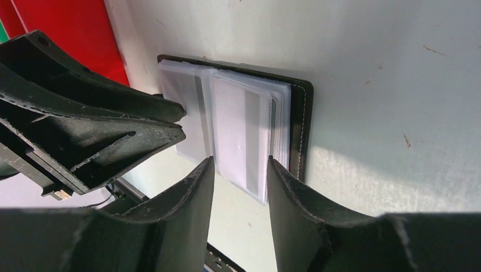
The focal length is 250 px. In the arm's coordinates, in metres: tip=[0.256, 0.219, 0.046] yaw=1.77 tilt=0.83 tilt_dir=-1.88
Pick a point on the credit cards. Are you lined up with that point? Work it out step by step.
Credit cards: at (239, 131)
Where the gripper would land if lowered straight down: (265, 148)
Gap right in the picture ≈ -0.024 m
Gap up in the picture ≈ 0.004 m
Picture right, in the arm's axes = (cos(yaw), sin(yaw)) = (cos(1.77), sin(1.77)) = (-0.198, 0.980)
Picture up, in the arm's axes = (-sin(yaw), cos(yaw)) = (-0.980, -0.198)
Move = gap right × picture right + gap up × picture up = -0.024 × (-0.198, 0.980) + 0.004 × (-0.980, -0.198) = (0.001, -0.024) m
Goal = tip + move = (0.256, 0.219) + (0.001, -0.024) = (0.257, 0.195) m
Distance to move = √(0.001² + (-0.024)²) = 0.024 m
Lined up (within 0.02 m)? 0.024 ≥ 0.02, so no
